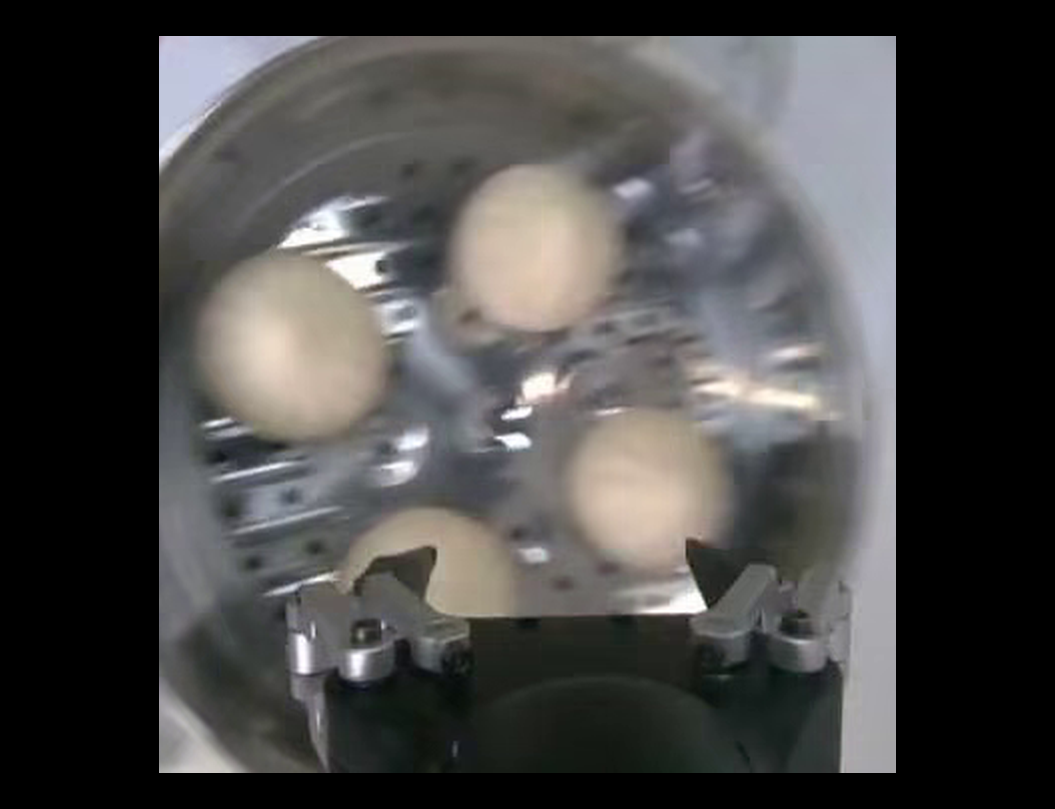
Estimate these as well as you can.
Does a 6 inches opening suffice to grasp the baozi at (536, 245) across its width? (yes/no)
Yes.
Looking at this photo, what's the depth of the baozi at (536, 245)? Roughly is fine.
11 inches.
